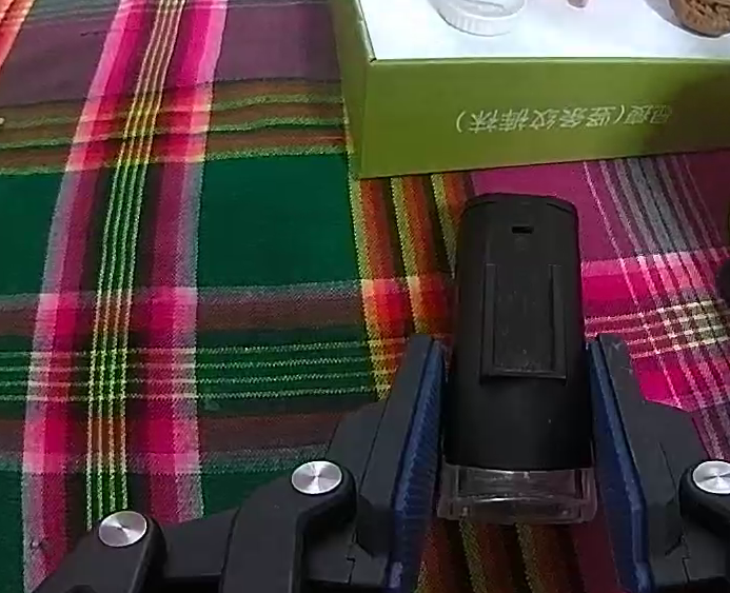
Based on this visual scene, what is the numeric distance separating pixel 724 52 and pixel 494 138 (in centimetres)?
11.8

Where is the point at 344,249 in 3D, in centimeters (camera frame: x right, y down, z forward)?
(-0.5, -1.1, 14.8)

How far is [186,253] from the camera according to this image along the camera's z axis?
14.6 cm

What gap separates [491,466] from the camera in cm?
10.8

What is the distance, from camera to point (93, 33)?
185 millimetres

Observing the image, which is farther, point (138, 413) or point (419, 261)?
point (419, 261)

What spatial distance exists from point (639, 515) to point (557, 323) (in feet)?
0.165

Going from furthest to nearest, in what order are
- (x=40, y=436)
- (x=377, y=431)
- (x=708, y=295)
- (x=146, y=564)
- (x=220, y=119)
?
(x=220, y=119) → (x=708, y=295) → (x=40, y=436) → (x=377, y=431) → (x=146, y=564)

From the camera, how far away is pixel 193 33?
0.608ft

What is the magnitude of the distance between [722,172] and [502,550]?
0.410ft

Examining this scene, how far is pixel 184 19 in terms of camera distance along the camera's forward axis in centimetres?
18.9

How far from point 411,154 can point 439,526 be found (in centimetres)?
8.4

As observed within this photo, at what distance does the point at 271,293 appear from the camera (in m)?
0.142

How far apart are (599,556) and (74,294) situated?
0.123 m

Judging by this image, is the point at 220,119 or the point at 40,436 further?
the point at 220,119

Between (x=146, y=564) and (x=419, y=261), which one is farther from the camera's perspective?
(x=419, y=261)

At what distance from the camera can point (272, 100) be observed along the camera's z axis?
170mm

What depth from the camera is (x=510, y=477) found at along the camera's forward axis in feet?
0.350

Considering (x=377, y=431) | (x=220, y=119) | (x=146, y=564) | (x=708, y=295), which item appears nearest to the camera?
(x=146, y=564)

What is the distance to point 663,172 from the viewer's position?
163mm

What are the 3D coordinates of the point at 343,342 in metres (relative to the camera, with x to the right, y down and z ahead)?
(-0.005, 0.010, 0.136)

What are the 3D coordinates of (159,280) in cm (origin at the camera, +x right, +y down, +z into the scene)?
(-4.7, -0.2, 14.2)

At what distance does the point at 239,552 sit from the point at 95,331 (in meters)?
0.078
